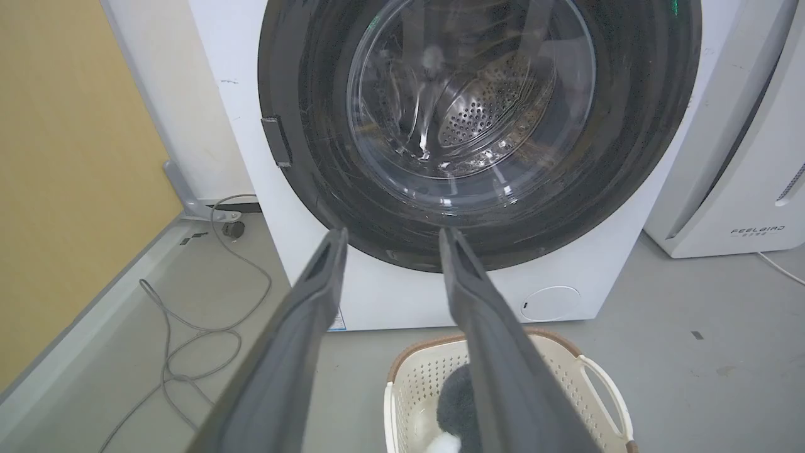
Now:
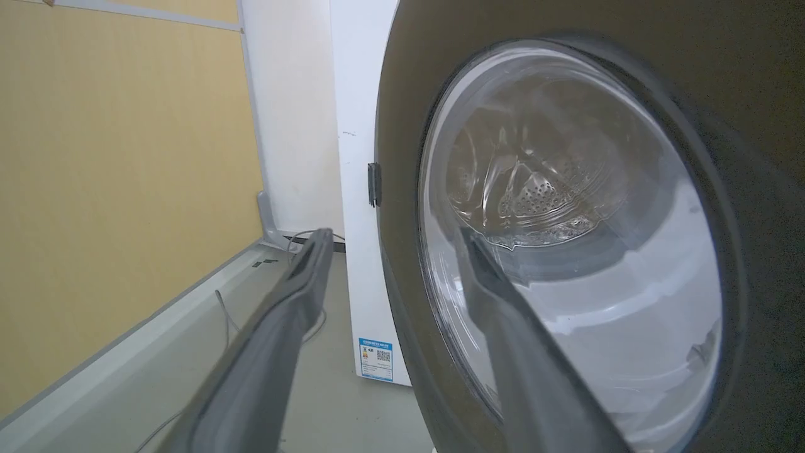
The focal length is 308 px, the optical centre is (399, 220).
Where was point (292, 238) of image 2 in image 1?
[215, 206]
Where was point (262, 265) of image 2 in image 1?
[191, 241]
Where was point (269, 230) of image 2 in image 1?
[189, 202]
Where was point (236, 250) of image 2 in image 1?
[155, 232]
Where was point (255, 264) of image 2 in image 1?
[183, 241]
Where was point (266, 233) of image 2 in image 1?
[187, 206]
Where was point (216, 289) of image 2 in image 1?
[141, 278]
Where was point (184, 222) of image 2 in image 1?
[79, 213]
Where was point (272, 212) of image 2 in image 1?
[187, 182]
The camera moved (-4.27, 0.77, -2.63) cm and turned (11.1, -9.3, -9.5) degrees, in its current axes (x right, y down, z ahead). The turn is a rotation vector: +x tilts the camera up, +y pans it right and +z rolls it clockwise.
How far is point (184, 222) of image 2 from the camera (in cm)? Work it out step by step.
Match in image 1: (79, 213)
Lens distortion: too large to triangulate
Depth by eye ≈ 82.3 cm
